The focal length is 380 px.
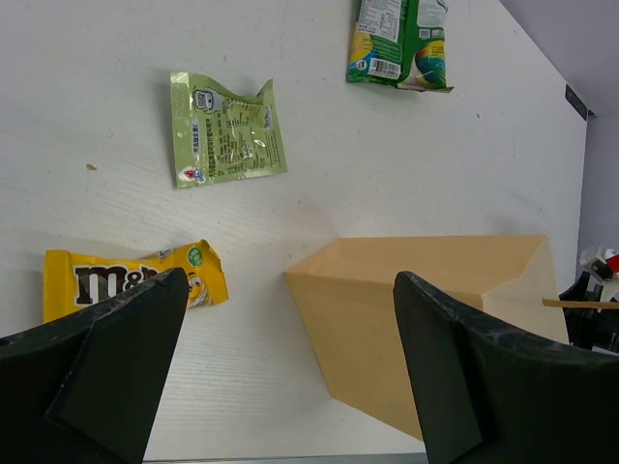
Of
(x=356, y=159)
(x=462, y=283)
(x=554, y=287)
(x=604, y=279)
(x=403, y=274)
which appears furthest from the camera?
(x=604, y=279)

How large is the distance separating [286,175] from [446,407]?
0.303 meters

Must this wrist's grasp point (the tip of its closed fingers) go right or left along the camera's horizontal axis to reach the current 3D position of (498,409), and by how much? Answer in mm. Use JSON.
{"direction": "right", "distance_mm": 42}

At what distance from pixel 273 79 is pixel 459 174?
12.24 inches

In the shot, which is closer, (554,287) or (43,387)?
(43,387)

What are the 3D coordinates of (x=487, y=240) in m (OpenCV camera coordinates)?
(0.128, 0.003, 0.260)

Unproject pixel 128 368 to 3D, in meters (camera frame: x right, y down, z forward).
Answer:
(-0.047, 0.036, 0.102)

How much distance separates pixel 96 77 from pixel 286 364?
295mm

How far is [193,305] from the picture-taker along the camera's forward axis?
29.5 centimetres

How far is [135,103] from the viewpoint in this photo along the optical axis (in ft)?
0.980

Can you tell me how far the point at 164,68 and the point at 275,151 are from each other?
0.381 ft

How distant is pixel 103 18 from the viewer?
28.7 cm

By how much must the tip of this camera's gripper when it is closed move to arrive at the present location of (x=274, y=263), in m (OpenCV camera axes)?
(-0.021, 0.010, 0.215)

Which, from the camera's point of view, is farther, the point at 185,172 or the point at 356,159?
the point at 356,159

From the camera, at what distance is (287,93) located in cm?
37.9

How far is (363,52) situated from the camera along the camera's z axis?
1.372 ft

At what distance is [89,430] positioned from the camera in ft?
0.276

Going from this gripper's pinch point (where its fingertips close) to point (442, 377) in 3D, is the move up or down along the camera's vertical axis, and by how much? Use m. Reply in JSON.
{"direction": "down", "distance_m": 0.020}

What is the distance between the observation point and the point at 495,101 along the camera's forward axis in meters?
0.600

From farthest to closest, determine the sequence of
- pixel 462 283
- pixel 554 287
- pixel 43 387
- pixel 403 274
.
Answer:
1. pixel 554 287
2. pixel 462 283
3. pixel 403 274
4. pixel 43 387

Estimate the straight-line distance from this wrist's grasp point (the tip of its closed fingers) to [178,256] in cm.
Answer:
17.1

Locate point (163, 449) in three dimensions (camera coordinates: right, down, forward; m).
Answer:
(-0.111, 0.172, 0.302)

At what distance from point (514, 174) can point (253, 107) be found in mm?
492

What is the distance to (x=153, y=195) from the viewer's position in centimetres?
30.4

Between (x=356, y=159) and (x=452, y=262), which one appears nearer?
(x=452, y=262)

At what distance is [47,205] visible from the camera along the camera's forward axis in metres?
0.264

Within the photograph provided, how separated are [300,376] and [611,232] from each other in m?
0.756
